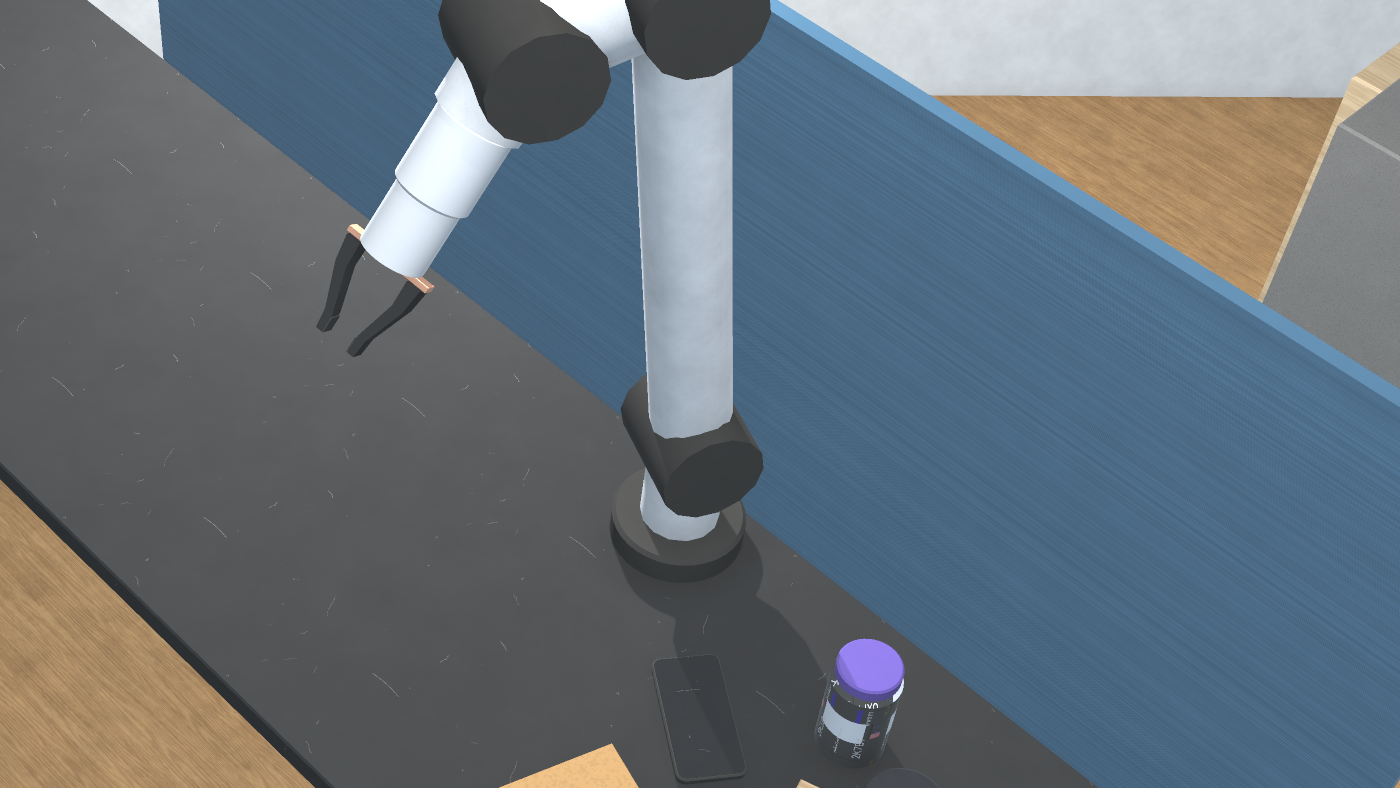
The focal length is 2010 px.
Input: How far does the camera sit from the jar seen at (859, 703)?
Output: approximately 1.83 meters
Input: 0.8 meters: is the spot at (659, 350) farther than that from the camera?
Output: yes
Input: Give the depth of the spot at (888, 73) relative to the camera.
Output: approximately 1.95 meters
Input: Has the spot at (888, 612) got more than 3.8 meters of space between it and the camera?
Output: no
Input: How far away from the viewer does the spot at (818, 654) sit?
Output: approximately 2.00 meters
